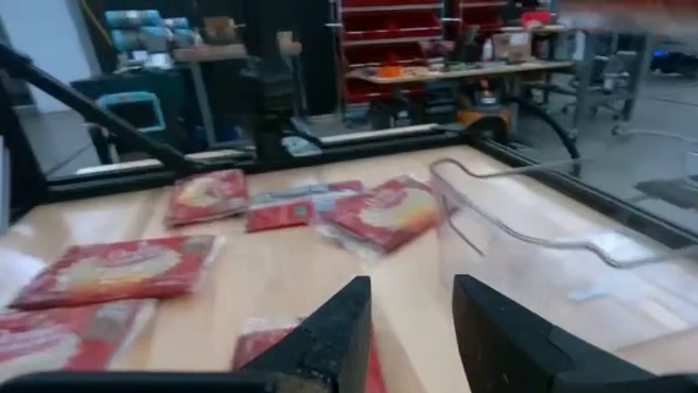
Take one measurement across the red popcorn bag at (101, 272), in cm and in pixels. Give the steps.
Actual span ~ 16.4 cm
Endpoints: (33, 279), (207, 263)
Apparent span = sqrt((207 - 33)**2 + (279 - 263)**2) = 175 px
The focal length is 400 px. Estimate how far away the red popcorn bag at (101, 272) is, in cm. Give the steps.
Depth = focal length * actual span / apparent span = 400 * 16.4 / 175 = 37.5 cm
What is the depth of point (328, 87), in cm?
436.6
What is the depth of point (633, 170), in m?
2.80
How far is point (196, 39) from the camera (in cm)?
243.1
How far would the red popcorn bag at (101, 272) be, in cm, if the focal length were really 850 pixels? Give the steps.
Depth = focal length * actual span / apparent span = 850 * 16.4 / 175 = 79.7 cm
